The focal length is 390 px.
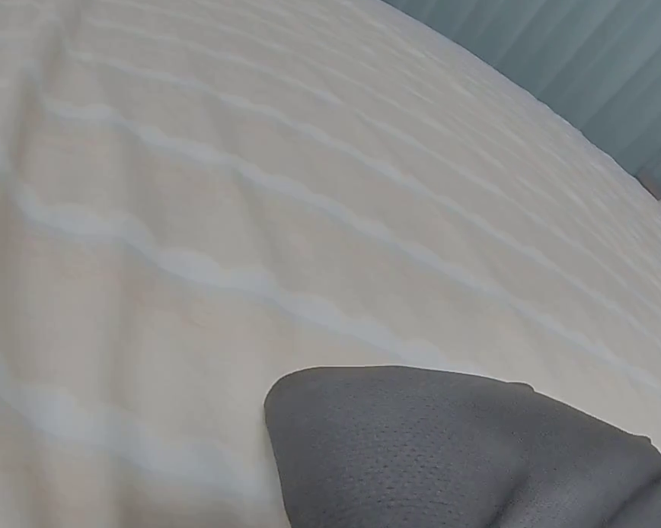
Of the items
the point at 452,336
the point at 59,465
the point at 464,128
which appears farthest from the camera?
the point at 464,128

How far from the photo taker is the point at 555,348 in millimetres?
232

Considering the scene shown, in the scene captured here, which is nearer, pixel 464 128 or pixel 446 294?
pixel 446 294

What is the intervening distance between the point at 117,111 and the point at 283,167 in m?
0.101

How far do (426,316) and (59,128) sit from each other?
215 mm

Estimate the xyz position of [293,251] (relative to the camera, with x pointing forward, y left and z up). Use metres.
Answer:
(0.192, 0.017, 0.006)

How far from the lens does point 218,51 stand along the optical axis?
0.330 meters

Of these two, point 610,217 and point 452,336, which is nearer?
point 452,336

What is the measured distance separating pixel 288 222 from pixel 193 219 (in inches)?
1.86

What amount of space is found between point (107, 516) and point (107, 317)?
6.8 cm

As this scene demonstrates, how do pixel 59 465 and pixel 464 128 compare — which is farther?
pixel 464 128

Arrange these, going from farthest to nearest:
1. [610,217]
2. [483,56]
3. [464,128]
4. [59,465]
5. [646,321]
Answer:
1. [483,56]
2. [610,217]
3. [464,128]
4. [646,321]
5. [59,465]

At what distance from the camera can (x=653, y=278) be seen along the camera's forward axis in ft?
1.596

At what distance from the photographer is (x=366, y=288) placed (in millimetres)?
194

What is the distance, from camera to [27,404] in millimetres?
102

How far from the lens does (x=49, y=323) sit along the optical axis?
0.403 feet

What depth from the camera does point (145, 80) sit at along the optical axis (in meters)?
0.255

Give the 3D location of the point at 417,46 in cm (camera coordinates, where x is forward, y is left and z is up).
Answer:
(71.3, -14.5, 40.7)

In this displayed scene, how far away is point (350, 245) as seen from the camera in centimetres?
21.3

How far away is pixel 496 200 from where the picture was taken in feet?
1.145

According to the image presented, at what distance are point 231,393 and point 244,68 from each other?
28.1 cm

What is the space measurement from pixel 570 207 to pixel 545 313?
28.4 centimetres

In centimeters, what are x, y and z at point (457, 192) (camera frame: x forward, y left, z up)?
(32.0, -10.0, 6.1)
